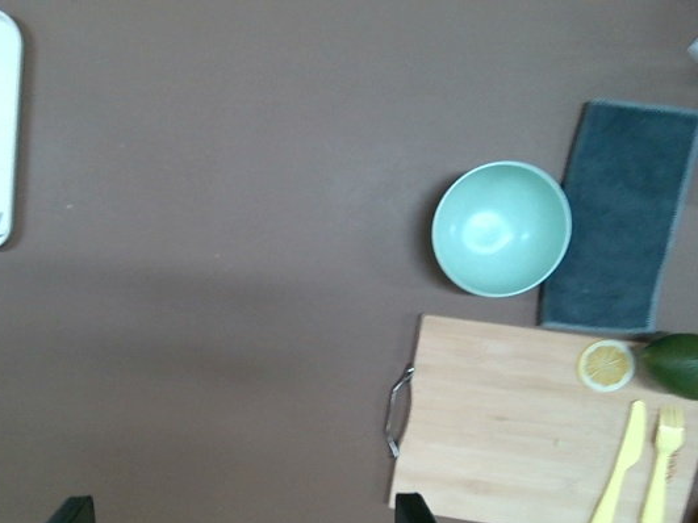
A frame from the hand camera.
Query: Is the breadth of the green bowl smaller than 4 inches?
Result: nope
Query: Find the distance between the green bowl and the camera.
Result: The green bowl lies at roughly 21.4 inches from the camera.
